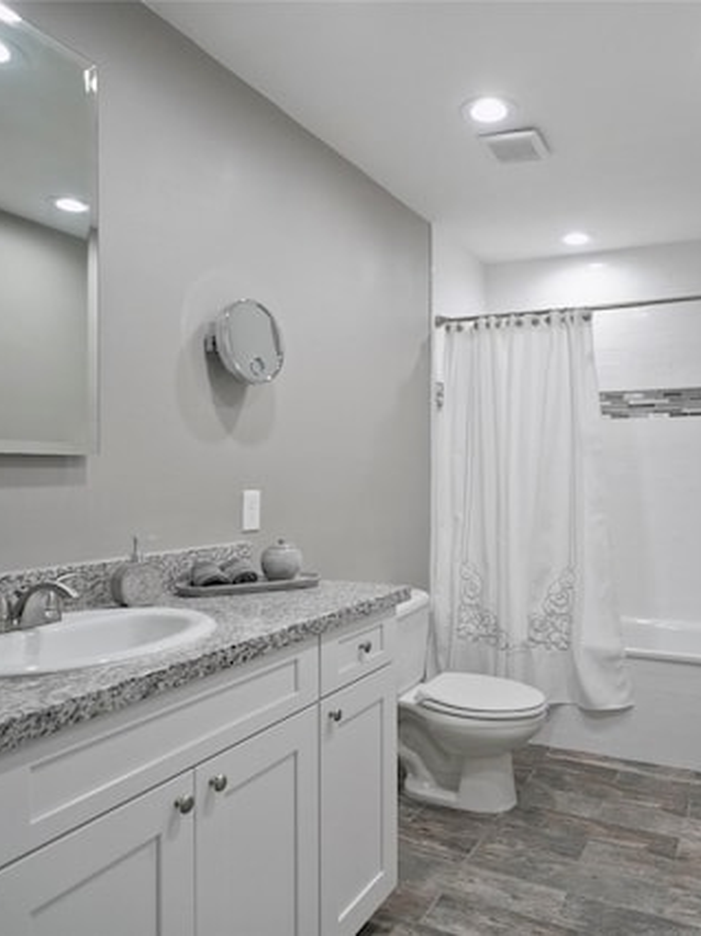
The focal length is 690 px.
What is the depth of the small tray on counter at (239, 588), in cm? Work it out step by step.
Edge pixels: (177, 592), (318, 580)
Actual span ≈ 37.5 cm
Apparent span = √((318 − 177)² + (592 − 580)²) = 142 px
Depth = focal length × actual span / apparent span = 690 × 37.5 / 142 = 182.2 cm
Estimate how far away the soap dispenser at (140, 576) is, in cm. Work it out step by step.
Edge pixels: (133, 535), (133, 607)
Actual span ≈ 17.1 cm
Apparent span = 607 − 535 = 72 px
Depth = focal length × actual span / apparent span = 690 × 17.1 / 72 = 163.9 cm
